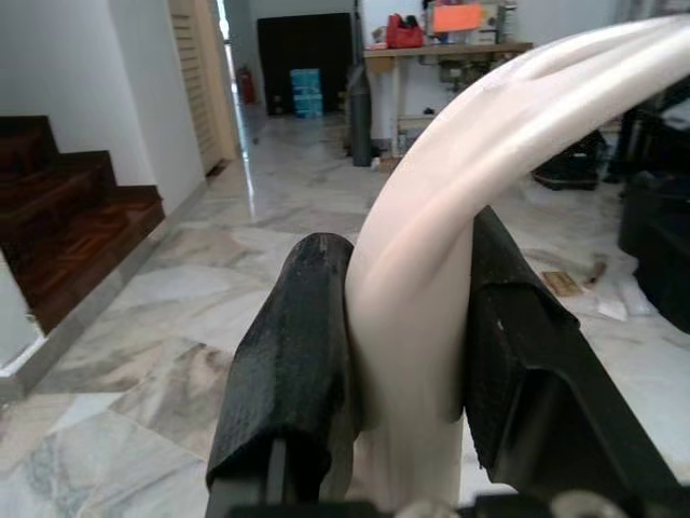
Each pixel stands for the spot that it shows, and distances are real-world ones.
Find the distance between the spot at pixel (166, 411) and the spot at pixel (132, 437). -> Approx. 3.6 in
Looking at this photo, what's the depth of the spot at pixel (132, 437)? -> Approx. 40.3 in
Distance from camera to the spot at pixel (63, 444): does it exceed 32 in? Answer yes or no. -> Yes
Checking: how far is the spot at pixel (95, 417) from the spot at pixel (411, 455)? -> Approx. 49.2 in
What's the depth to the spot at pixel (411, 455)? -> Approx. 3.0 in
